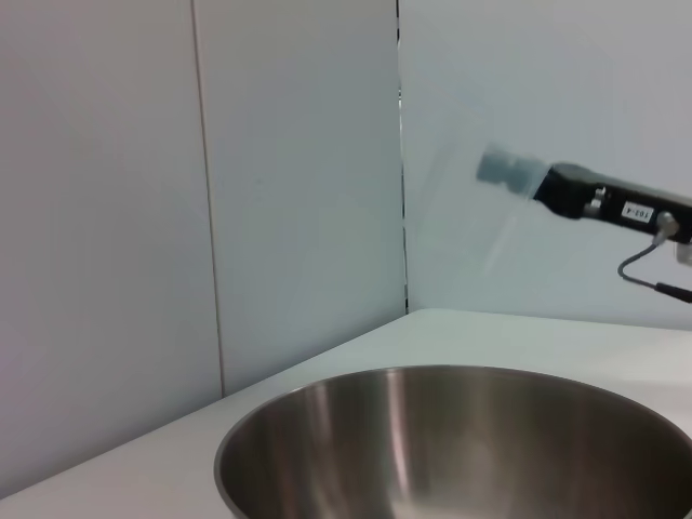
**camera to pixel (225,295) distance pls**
651mm

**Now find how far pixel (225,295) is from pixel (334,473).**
312mm

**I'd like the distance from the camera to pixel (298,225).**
743mm

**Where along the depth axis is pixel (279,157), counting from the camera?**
710mm

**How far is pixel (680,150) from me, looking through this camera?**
765mm

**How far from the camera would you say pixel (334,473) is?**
371mm

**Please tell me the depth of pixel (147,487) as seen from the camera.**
466mm

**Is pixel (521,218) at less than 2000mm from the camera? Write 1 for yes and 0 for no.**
1

